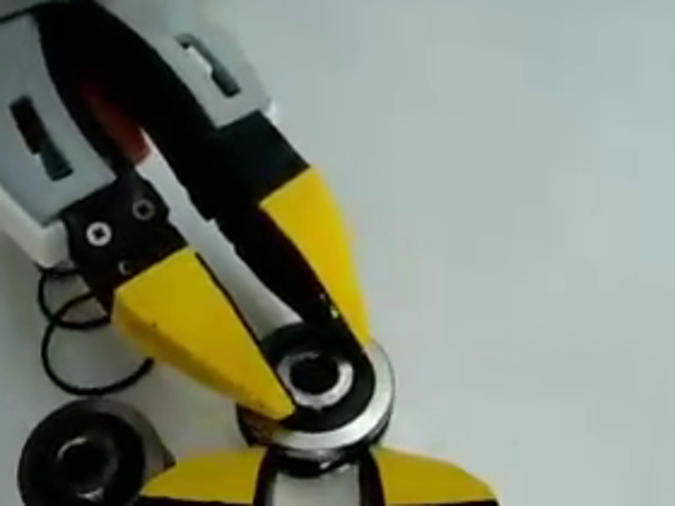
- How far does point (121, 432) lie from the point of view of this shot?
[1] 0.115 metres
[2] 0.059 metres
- [1]
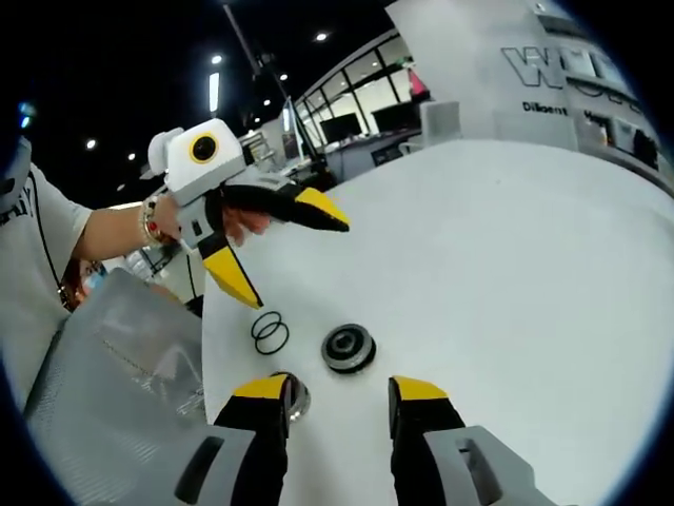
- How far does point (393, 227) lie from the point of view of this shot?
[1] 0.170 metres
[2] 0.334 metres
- [2]
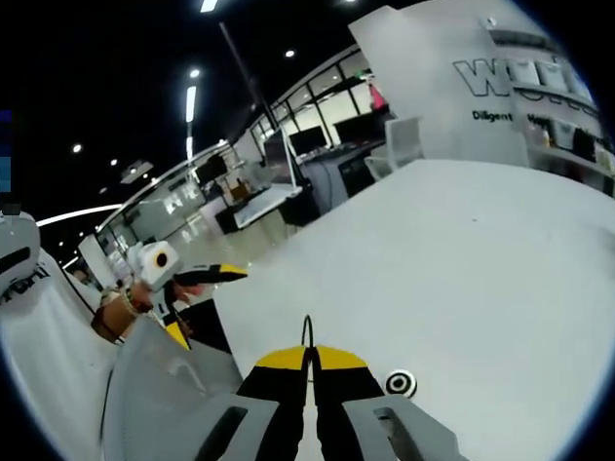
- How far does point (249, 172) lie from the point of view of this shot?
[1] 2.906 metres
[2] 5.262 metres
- [2]
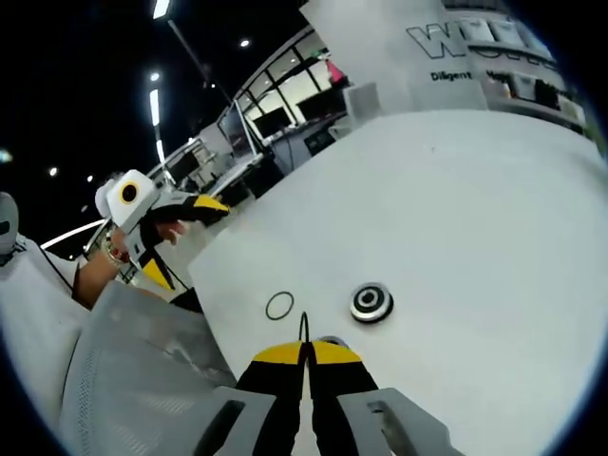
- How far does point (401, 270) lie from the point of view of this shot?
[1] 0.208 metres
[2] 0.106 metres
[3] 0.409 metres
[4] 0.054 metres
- [1]
